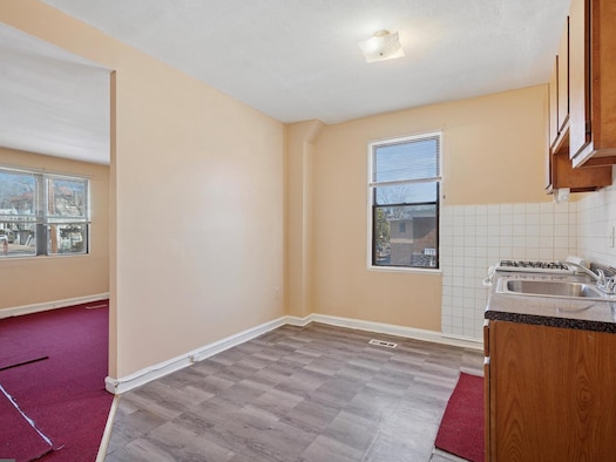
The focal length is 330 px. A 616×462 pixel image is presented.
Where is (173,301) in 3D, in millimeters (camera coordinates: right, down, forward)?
(-1258, 664, 3076)

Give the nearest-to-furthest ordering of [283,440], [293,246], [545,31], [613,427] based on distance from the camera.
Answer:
[613,427]
[283,440]
[545,31]
[293,246]

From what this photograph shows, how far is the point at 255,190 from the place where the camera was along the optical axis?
4.11 metres

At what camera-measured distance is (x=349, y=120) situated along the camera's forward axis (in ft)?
14.6

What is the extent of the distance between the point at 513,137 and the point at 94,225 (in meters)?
6.76

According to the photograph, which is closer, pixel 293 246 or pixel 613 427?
pixel 613 427

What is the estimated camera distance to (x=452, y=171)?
3.77 metres

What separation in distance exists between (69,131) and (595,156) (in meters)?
5.35

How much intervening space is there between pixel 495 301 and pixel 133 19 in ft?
9.69

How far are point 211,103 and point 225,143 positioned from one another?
1.40 ft

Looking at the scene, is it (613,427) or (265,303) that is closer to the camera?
(613,427)

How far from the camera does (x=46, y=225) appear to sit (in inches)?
218

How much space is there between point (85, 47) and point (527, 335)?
3.28 meters

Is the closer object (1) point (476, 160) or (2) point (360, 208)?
(1) point (476, 160)

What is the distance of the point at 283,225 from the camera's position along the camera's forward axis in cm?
463

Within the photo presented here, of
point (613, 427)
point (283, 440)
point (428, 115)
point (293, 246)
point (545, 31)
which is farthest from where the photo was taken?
point (293, 246)

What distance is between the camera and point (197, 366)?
3.15m

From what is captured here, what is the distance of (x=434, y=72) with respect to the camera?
312cm

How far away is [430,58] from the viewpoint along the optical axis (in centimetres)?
289

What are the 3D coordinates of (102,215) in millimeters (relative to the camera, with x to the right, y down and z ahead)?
(-3877, -297, 6262)

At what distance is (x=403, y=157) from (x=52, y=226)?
19.0ft

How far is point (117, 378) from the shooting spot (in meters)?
2.61

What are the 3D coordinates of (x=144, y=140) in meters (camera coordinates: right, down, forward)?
(-1.39, -0.77, 2.83)
